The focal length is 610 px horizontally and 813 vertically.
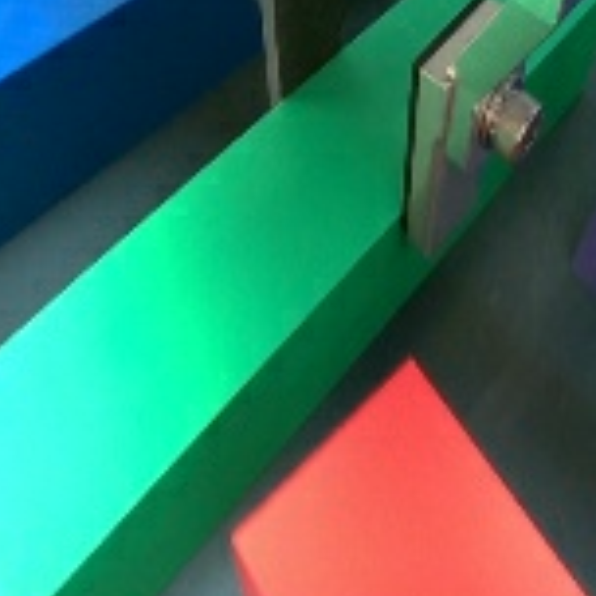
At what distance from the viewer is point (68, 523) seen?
11.6cm

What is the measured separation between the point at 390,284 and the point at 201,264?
4.9 cm

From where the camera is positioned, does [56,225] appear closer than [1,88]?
No

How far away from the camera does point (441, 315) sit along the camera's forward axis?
0.544 feet

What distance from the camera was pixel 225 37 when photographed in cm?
19.4

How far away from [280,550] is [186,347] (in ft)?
0.211

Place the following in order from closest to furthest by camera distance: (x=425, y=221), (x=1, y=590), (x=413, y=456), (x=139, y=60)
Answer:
(x=413, y=456) < (x=1, y=590) < (x=425, y=221) < (x=139, y=60)

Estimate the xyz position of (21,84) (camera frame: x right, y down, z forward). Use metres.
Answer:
(-0.068, -0.040, 0.154)

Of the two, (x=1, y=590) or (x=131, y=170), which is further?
(x=131, y=170)

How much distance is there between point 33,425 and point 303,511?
0.238 ft

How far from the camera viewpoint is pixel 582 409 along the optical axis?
0.506 ft

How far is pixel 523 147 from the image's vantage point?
0.391ft

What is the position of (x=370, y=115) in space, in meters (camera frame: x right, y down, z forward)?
(0.019, -0.036, 0.158)

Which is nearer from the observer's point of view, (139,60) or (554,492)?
(554,492)

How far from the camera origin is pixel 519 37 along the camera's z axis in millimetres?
120

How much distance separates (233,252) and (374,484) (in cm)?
7.5

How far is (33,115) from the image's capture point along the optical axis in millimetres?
160

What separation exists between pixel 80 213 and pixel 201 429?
3.17 inches

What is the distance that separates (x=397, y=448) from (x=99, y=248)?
121mm

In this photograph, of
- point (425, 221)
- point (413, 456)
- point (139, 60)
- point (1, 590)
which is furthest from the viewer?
point (139, 60)

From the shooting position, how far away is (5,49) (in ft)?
0.504

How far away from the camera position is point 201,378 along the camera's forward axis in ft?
0.422

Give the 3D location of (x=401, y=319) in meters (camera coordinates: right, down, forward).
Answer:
(0.028, 0.004, 0.165)
